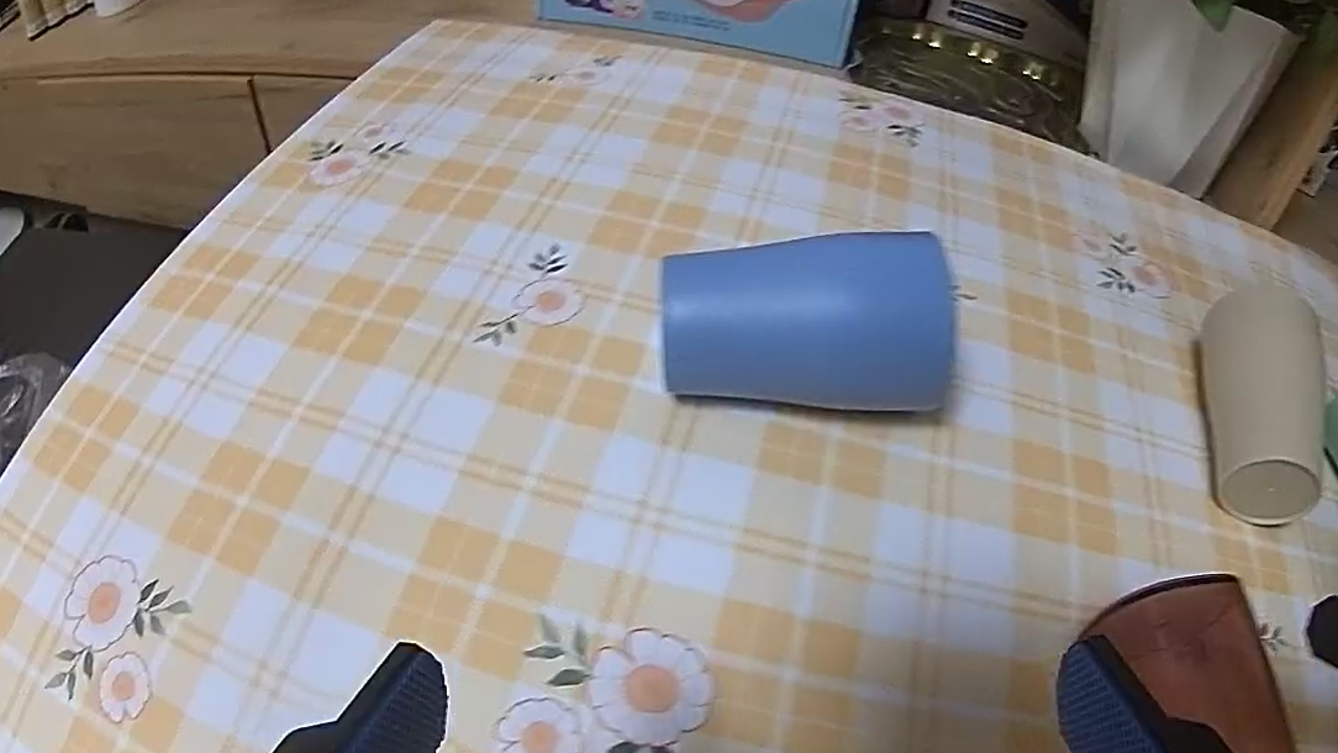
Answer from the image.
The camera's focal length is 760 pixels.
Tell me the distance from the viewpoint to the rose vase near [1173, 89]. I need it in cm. ~45.5 cm
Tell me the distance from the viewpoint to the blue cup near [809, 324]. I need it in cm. ~26.6 cm
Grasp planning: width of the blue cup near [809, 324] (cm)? ~6.4 cm
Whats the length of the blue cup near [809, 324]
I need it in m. ~0.106 m
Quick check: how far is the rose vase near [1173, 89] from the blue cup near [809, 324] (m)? ~0.406 m
